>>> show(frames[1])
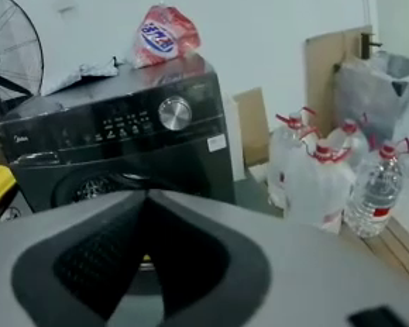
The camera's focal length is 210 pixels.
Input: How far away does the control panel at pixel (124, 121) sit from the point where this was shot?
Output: ~41.6 cm
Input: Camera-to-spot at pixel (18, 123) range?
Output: ~38.3 cm
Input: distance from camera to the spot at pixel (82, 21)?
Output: ~82.9 cm
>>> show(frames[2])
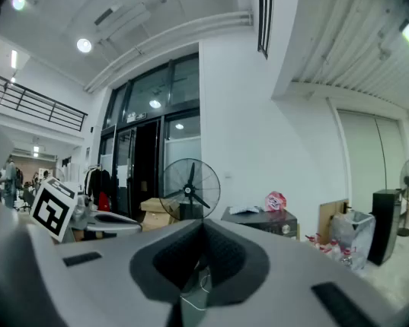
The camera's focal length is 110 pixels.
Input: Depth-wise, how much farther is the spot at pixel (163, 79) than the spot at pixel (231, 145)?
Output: ~111.7 cm
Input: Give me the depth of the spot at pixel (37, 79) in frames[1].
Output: ~76.2 cm
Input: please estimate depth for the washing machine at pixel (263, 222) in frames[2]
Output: ~74.2 cm
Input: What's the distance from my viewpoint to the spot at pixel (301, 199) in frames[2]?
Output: ~131.2 cm
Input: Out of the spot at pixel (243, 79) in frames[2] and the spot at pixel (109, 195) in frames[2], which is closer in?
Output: The spot at pixel (243, 79) in frames[2]
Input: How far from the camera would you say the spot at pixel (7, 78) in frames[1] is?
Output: ~74.0 cm
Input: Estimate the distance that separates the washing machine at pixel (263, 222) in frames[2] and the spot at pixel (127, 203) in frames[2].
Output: ~281.0 cm
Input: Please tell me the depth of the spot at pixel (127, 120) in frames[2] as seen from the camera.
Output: ~263.2 cm
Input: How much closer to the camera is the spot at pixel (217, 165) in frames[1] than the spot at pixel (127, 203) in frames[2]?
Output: 179.7 cm
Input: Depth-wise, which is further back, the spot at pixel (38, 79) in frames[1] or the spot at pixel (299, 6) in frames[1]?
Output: The spot at pixel (299, 6) in frames[1]
